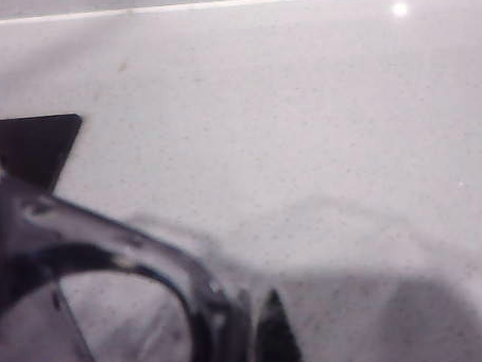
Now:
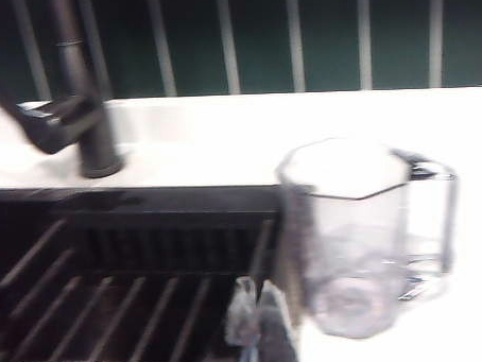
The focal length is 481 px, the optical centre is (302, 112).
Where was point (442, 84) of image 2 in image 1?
out of view
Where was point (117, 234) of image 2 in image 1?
out of view
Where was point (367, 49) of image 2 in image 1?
out of view
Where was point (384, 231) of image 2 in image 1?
out of view
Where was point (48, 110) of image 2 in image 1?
out of view
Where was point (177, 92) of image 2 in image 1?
out of view
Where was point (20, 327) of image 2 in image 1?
out of view
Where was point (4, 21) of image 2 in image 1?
out of view
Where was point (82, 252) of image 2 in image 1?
out of view
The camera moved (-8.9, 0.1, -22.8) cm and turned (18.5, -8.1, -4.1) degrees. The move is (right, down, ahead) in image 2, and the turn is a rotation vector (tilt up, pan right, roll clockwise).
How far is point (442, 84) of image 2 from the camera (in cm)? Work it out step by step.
In image 1: out of view, so can't triangulate
Depth by eye: about 54.5 cm
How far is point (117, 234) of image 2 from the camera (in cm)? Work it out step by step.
In image 1: out of view, so can't triangulate
Depth by eye: about 44.3 cm
